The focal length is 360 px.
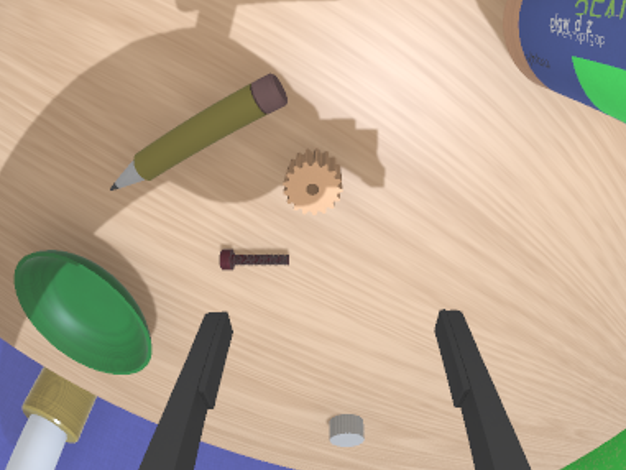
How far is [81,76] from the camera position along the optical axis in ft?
0.455

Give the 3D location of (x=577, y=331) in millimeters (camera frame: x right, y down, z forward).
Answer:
(208, 75, 220)

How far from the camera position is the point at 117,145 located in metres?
0.159

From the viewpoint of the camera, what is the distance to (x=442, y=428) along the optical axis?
296mm

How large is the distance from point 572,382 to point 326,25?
14.18 inches

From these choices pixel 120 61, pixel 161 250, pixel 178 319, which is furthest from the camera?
pixel 178 319

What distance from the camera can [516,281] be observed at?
0.195m

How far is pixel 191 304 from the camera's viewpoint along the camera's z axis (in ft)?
0.703

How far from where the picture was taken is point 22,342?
263 mm

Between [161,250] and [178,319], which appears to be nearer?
[161,250]

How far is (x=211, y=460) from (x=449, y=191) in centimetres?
54.5

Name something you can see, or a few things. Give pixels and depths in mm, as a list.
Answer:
- gear (313,175): 146 mm
- bowl (82,311): 221 mm
- marker (206,129): 139 mm
- bolt (250,258): 184 mm
- cap (347,431): 264 mm

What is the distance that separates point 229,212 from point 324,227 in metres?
0.049

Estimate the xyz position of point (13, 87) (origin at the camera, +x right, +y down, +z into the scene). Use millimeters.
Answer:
(-168, -83, 138)

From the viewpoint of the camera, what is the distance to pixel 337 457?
1.096ft

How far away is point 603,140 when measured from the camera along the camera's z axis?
0.142m

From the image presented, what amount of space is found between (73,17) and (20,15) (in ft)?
0.131

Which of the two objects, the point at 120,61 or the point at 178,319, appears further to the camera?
the point at 178,319
